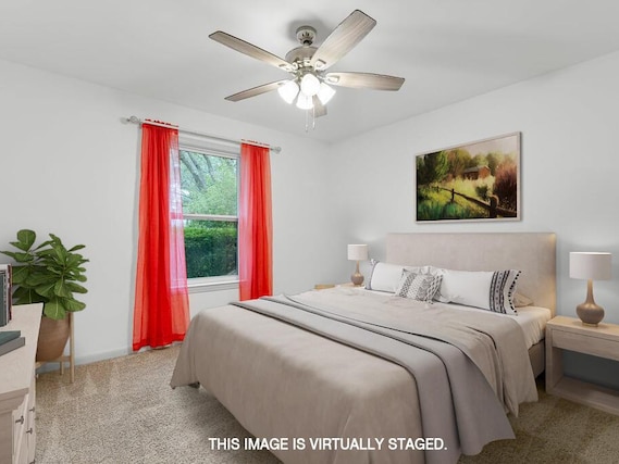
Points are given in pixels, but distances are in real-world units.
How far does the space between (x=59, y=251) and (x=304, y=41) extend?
256cm

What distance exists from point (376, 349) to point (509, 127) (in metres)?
2.71

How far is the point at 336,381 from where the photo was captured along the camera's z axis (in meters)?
1.45

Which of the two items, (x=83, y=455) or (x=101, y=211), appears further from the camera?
(x=101, y=211)

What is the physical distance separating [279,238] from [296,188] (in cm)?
79

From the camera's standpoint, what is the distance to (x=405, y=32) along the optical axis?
7.61ft

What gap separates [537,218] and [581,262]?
0.69m

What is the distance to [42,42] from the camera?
102 inches

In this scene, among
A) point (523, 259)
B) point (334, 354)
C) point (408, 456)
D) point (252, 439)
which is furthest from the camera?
point (523, 259)

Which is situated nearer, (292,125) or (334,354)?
(334,354)

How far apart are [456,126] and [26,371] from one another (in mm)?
3899

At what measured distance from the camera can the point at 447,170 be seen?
364cm

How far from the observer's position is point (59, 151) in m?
3.08

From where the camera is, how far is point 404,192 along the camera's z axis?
4.12 meters

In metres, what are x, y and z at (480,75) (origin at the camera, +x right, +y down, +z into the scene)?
(1.57, -1.43, 2.94)

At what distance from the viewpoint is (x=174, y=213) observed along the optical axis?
3676 mm

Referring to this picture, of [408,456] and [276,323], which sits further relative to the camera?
[276,323]

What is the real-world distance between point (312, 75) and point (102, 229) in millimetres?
2562

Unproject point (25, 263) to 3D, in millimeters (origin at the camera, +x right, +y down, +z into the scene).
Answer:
(-2397, 266, 2849)

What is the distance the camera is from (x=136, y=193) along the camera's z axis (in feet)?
11.4

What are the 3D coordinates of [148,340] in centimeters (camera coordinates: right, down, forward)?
(-169, 115, 351)

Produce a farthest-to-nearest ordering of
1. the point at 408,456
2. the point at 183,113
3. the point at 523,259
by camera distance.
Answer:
the point at 183,113, the point at 523,259, the point at 408,456

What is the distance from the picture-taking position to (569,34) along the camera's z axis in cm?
230
